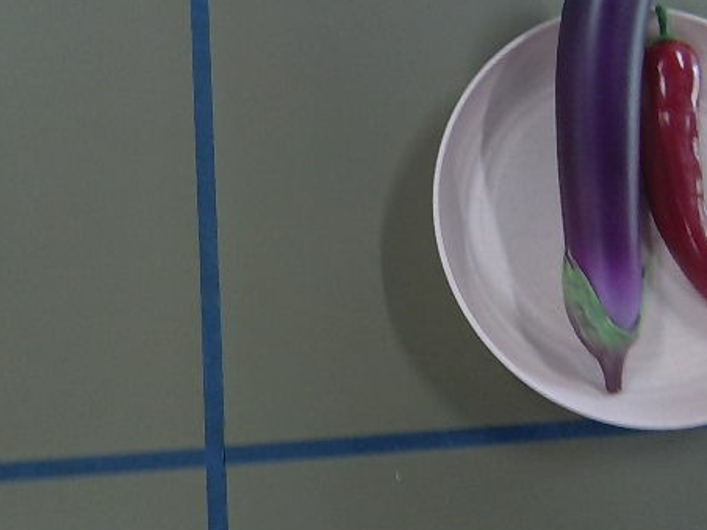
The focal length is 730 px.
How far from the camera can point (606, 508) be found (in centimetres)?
38.9

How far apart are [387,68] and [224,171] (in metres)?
0.108

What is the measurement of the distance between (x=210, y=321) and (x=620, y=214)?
0.696 ft

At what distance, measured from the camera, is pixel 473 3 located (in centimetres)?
41.3

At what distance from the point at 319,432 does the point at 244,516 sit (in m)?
0.056

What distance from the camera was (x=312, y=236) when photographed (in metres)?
0.390

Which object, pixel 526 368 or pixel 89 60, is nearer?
pixel 526 368

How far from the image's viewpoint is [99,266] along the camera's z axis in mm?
378

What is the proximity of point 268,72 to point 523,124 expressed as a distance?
0.142m

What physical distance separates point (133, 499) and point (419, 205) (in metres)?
0.211

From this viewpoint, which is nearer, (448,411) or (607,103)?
(607,103)

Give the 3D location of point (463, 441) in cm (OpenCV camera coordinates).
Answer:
(5.8, 9.2, 38.6)

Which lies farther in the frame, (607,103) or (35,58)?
(35,58)

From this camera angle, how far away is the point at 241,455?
0.374 metres

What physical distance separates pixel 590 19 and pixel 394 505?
0.858 feet

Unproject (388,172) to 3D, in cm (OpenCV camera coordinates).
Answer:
(1.9, -5.1, 39.7)

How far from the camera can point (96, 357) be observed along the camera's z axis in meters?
0.373

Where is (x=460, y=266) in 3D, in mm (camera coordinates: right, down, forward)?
(55, 1, 374)

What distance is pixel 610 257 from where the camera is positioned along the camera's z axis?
0.354 meters

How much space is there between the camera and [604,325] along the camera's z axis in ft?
1.170

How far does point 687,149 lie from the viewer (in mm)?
385
